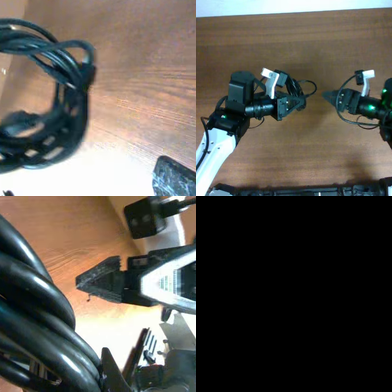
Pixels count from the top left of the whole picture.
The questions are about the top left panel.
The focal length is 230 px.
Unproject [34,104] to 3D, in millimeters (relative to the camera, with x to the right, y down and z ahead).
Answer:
(-174, 17, 623)

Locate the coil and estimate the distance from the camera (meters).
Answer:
(11, 94), 0.809 meters

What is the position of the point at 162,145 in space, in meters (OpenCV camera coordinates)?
(0.072, 0.055, 0.296)

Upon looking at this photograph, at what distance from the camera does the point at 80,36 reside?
0.504m

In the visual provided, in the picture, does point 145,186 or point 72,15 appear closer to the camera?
point 145,186

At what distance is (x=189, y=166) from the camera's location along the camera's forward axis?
267 millimetres

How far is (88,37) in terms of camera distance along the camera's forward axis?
18.86 inches

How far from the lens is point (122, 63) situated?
38.1 centimetres

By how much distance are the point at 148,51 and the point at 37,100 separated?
357mm

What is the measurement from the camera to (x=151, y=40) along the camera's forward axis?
0.345 meters

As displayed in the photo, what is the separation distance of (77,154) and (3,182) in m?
0.379

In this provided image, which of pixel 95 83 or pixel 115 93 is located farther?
pixel 95 83

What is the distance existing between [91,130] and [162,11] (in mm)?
208

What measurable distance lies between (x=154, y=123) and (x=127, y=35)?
152 millimetres

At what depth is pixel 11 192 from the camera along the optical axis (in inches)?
23.91

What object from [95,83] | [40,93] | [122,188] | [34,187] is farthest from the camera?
[40,93]

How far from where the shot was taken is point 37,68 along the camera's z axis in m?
0.664

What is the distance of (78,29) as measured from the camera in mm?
523
